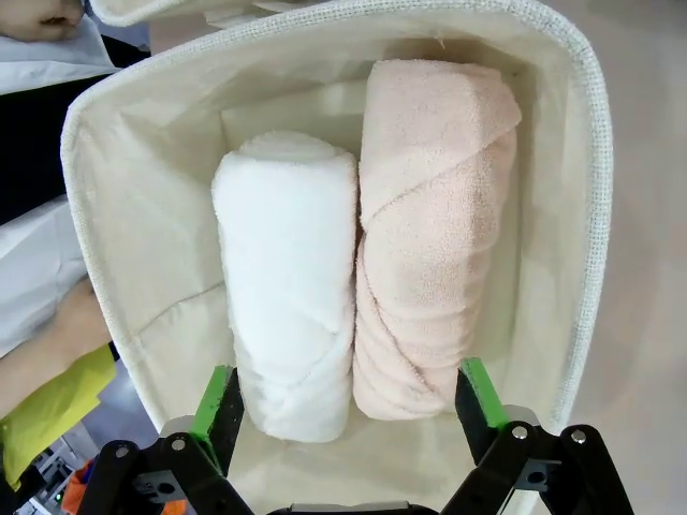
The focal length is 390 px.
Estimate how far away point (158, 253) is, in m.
0.212
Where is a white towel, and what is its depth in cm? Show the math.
Location: (287, 278)
Edge pixels: (227, 287), (353, 287)
Apparent size = 353 - 227 = 126 px
Actual size ≈ 6.9 cm
Distance from the camera = focal length * actual size / apparent size = 390 * 6.9 / 126 = 21.4 cm
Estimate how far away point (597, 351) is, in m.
0.246
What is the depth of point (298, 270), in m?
0.196
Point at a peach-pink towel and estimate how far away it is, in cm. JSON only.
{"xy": [424, 225], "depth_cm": 17.8}
